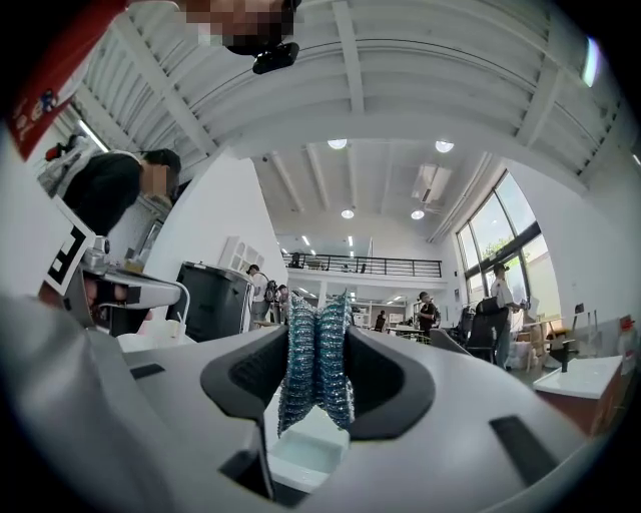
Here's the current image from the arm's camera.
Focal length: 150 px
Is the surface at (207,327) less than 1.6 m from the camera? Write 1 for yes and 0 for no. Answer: 1
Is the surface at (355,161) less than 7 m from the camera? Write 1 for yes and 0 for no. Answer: 1
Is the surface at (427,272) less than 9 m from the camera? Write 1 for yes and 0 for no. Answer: 1
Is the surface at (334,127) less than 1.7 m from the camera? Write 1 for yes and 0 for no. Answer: 1
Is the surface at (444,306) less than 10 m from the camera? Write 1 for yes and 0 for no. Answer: 1
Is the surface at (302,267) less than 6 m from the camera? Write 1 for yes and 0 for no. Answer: 0
